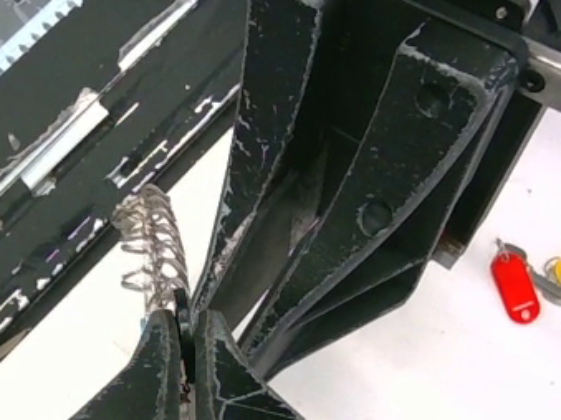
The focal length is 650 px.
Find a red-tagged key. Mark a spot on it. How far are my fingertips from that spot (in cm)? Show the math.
Where the fingertips would meet: pixel (192, 323), depth ≈ 14.9 cm
Red-tagged key: pixel (510, 273), depth ≈ 42.2 cm
Forward = object depth − fingertip depth = 42.2 − 14.9 = 27.3 cm
Right of the fingertips ≈ 20.5 cm
Down from the fingertips ≈ -0.1 cm
Distance = √(forward² + right² + down²) = √(27.3² + 20.5² + (-0.1)²) = 34.1 cm
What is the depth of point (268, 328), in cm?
17.5
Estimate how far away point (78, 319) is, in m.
0.398
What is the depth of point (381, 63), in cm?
15.3
